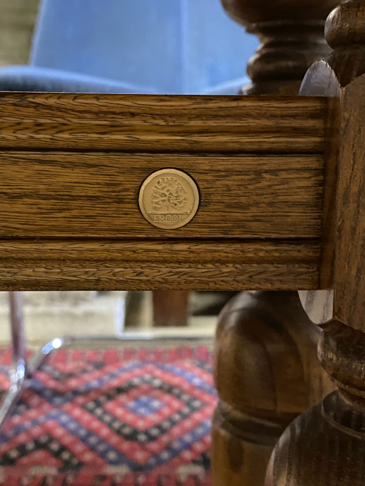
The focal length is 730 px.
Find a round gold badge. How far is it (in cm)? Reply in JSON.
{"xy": [169, 199], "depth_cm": 24.5}
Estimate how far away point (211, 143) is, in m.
0.238
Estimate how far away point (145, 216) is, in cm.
24.4
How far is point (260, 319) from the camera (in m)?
0.323
